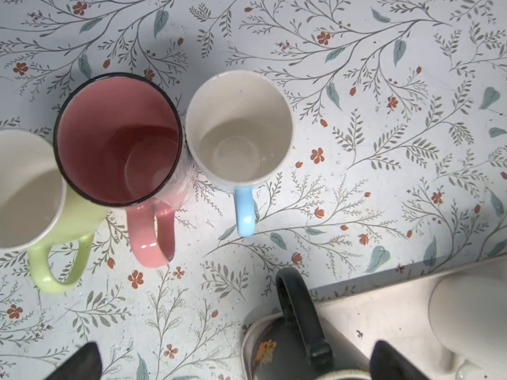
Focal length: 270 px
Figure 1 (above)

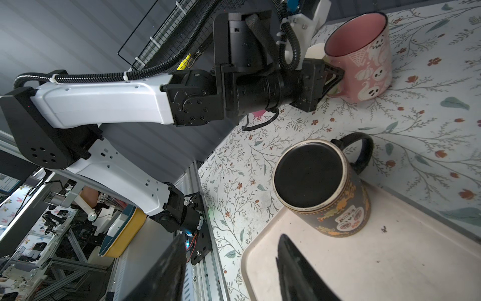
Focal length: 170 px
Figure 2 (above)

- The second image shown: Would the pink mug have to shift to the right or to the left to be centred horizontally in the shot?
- Left.
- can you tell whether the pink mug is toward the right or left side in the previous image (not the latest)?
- Left.
